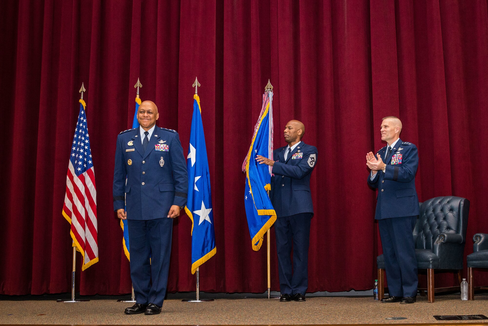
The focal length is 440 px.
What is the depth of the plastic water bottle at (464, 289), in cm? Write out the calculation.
Endpoints: (464, 278), (464, 300)
True span ≈ 20.5 cm
Apparent span = 300 − 278 = 22 px
Distance from the camera = focal length × true span ÷ apparent span = 440 × 20.5 ÷ 22 = 410.0 cm
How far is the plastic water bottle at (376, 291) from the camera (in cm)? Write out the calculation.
Endpoints: (377, 279), (375, 300)
True span ≈ 20.4 cm
Apparent span = √((377 − 375)² + (300 − 279)²) = 21 px
Distance from the camera = focal length × true span ÷ apparent span = 440 × 20.4 ÷ 21 = 427.4 cm
